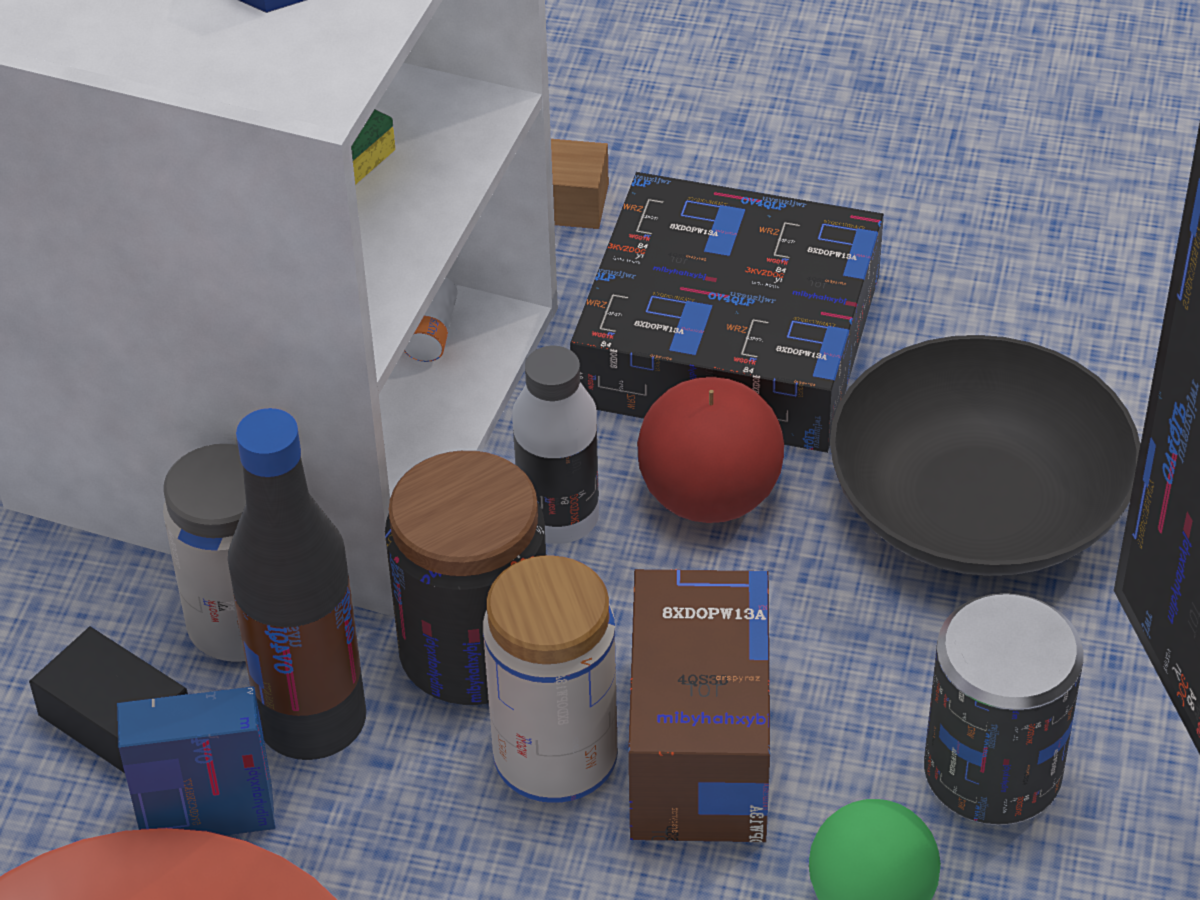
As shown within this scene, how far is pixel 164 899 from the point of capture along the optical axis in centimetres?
146.0

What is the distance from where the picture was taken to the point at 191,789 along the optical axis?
1.46m

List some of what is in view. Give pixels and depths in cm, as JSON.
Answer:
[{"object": "bottle", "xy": [558, 443], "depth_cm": 156.5}, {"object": "box", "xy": [730, 300], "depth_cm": 168.1}]

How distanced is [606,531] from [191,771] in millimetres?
305

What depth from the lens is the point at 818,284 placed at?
1689mm

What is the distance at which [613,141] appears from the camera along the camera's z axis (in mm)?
1859

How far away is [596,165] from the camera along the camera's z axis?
1791 mm

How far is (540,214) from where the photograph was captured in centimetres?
168.7

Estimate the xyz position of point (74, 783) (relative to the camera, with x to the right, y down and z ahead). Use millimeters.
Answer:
(-283, 179, 1522)

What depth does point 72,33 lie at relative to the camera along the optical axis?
1390 mm

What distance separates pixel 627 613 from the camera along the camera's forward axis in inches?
62.74

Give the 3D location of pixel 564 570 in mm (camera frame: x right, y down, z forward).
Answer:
(-18, 61, 1440)

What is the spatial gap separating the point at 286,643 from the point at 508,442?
273 millimetres

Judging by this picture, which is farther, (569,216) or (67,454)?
(569,216)

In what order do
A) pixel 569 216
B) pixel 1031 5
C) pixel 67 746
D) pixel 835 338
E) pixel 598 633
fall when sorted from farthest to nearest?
pixel 1031 5, pixel 569 216, pixel 835 338, pixel 67 746, pixel 598 633

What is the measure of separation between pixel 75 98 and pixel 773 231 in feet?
1.64

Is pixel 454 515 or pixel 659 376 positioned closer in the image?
pixel 454 515

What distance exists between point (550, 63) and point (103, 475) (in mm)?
488
